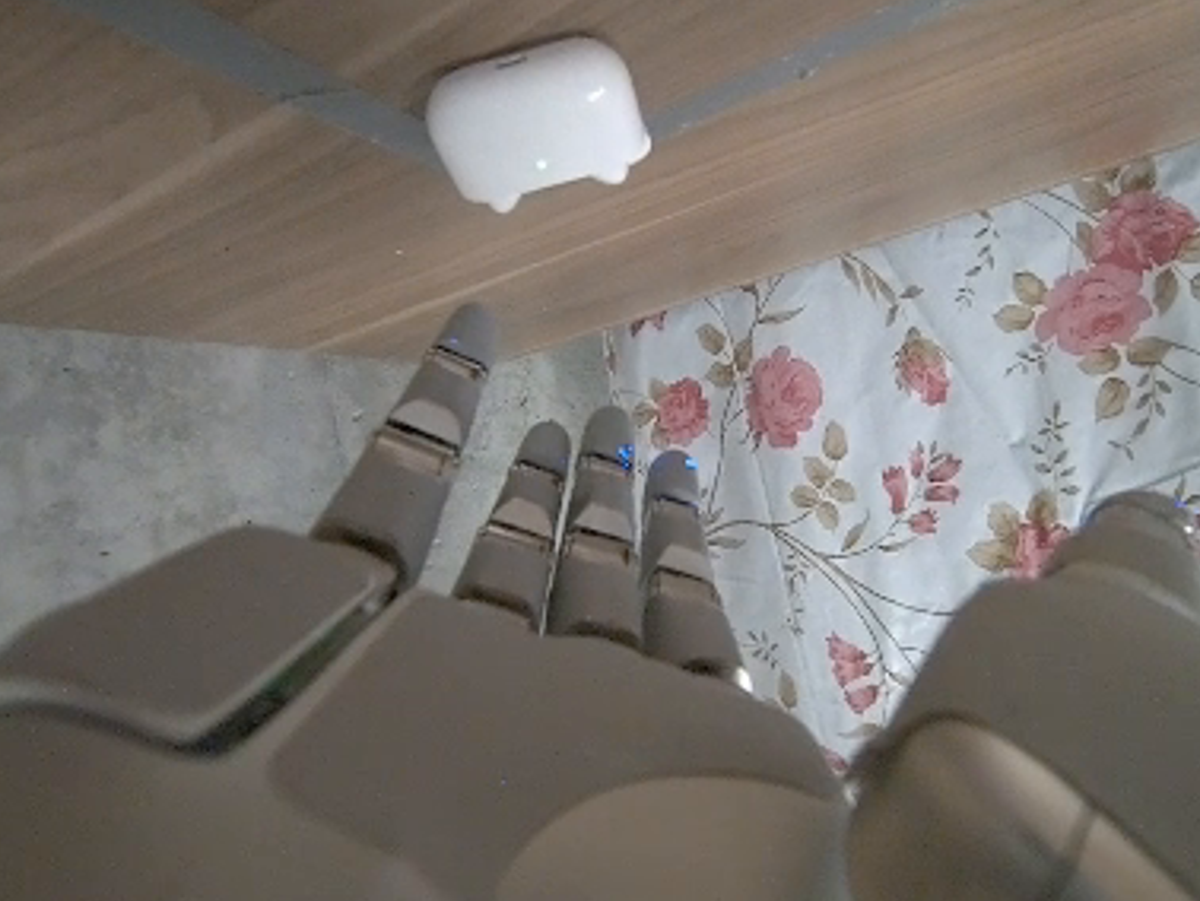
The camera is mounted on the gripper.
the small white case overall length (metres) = 0.06
